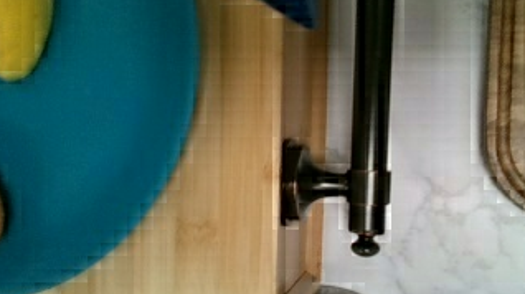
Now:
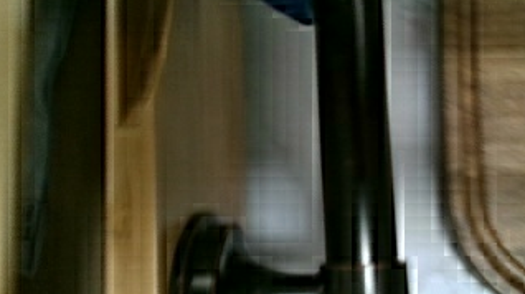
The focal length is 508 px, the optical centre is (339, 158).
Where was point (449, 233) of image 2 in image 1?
[484, 161]
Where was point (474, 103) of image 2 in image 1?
[509, 78]
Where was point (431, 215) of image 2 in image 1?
[475, 149]
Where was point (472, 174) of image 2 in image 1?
[503, 124]
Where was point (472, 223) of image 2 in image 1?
[500, 156]
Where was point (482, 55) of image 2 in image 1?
[516, 45]
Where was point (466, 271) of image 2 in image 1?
[494, 186]
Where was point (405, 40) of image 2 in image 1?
[466, 31]
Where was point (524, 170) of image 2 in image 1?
out of view
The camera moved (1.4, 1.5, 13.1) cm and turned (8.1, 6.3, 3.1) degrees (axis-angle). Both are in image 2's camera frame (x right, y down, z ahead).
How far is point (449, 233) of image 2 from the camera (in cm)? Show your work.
Match in image 1: (484, 161)
Lens distortion: small
Without the rotation = (484, 161) rotated by (-8.1, -6.3, -3.1) degrees = (428, 226)
Parallax in x = 428 - 449 = -21 px
Pixels from centre = 428 - 339 = 89 px
Depth = (focal length × move right - pixels from centre × move ahead) / parallax = (508 × 1.4 - 89 × 13.1) / (-21) = (711.2 - 1165.9) / (-21) = -454.7 / (-21) = 21.7 cm
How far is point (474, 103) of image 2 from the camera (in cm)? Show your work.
Match in image 1: (509, 78)
Lens distortion: small
Without the rotation = (509, 78) rotated by (-8.1, -6.3, -3.1) degrees = (445, 145)
Parallax in y = 145 - 103 = 42 px
Pixels from centre = 145 - 158 = -13 px
Depth = (focal length × move down - pixels from centre × move ahead) / parallax = (508 × 1.5 - (-13) × 13.1) / 42 = (762 - (-170.3)) / 42 = 932.3 / 42 = 22.2 cm
